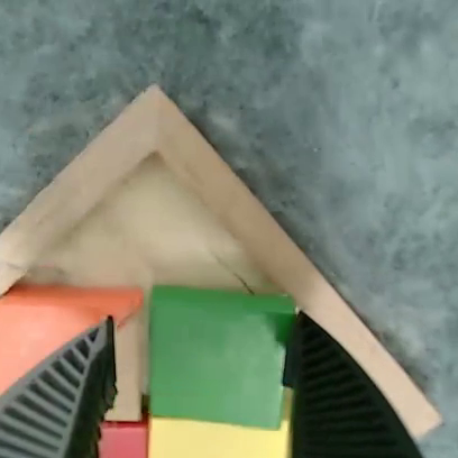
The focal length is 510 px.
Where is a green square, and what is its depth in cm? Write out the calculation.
Pixel: (219, 341)
Endpoints: (211, 420), (224, 290)
Apparent size = √((224 - 211)² + (420 - 290)²) = 131 px
Physical size ≈ 3.5 cm
Depth = focal length · physical size / apparent size = 510 · 3.5 / 131 = 13.6 cm
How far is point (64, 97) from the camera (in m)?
0.116
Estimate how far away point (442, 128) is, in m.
0.122
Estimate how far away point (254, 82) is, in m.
0.117
